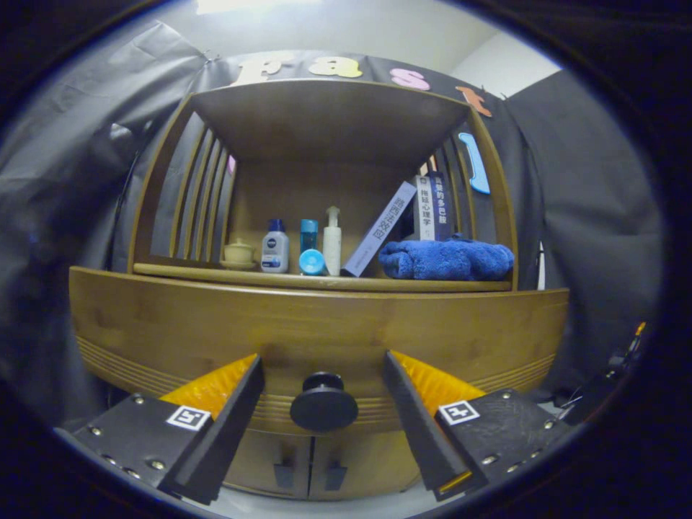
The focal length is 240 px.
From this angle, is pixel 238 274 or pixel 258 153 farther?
pixel 258 153

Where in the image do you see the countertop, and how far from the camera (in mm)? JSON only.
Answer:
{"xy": [318, 279], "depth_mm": 244}

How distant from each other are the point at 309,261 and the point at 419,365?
192 millimetres

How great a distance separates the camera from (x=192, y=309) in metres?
0.136

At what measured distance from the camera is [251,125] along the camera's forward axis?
427 millimetres

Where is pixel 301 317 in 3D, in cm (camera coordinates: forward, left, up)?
(14.5, 2.8, -4.3)

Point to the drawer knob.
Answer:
[324, 401]

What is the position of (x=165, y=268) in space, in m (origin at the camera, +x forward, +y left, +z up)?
(0.244, 0.235, -0.011)

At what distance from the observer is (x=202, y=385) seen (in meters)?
0.087

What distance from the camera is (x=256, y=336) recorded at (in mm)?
140

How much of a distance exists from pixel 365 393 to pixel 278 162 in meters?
0.688

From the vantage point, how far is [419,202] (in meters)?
0.472

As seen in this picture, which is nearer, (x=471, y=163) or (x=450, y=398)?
(x=450, y=398)

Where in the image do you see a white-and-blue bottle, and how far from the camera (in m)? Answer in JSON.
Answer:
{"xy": [274, 247], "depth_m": 0.512}

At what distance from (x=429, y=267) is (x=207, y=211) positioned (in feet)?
1.518

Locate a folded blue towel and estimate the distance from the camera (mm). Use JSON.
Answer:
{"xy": [447, 259], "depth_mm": 272}

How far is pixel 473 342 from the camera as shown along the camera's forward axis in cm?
15.9

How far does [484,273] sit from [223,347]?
0.304 m

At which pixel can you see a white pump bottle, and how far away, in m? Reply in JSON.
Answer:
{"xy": [332, 241], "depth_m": 0.561}

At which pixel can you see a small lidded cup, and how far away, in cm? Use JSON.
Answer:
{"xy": [238, 253], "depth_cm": 49.3}

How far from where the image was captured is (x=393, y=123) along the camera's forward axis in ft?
1.432

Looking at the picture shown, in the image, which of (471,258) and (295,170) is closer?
(471,258)

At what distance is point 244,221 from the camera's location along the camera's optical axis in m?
0.600
